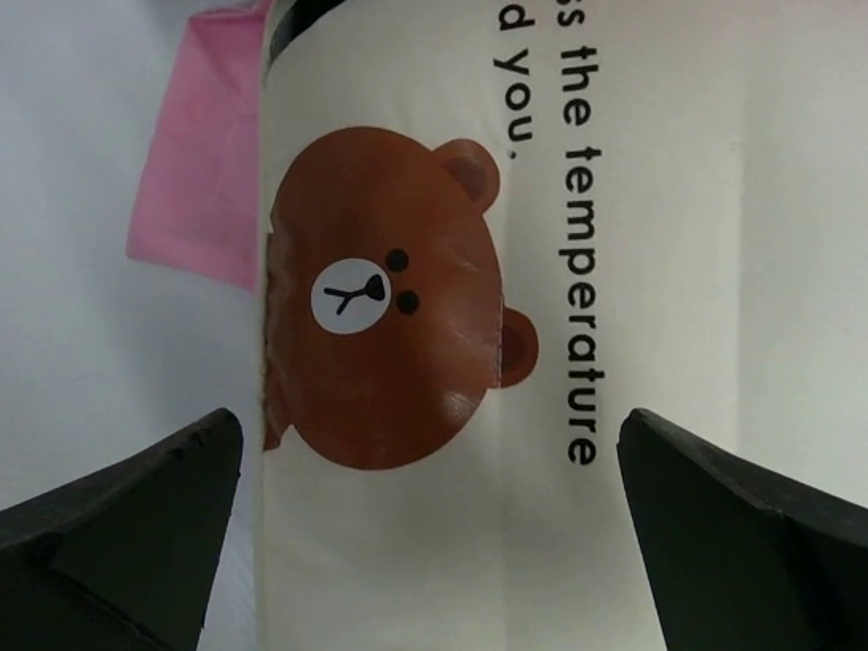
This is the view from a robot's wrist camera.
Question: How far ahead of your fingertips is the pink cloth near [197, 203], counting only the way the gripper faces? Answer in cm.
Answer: 12.7 cm along the approach axis.

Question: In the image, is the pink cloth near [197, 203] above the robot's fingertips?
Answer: Yes.

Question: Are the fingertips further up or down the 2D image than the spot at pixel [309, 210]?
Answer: The fingertips are further down in the 2D image.

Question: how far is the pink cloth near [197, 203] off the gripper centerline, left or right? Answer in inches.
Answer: My estimate is 3.7 in left.

